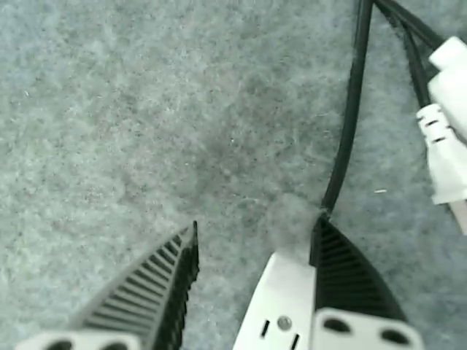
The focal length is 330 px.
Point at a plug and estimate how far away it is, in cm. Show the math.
Pixel: (446, 151)
Edges: (436, 104), (459, 225)
Span in pixels = sqrt((459 - 436)^2 + (225 - 104)^2) = 123 px
Real span: about 5.1 cm
Depth = focal length * real span / span in pixels = 330 * 5.1 / 123 = 13.7 cm
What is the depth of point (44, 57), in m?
0.17
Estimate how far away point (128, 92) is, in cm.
16.4
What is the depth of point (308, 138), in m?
0.15
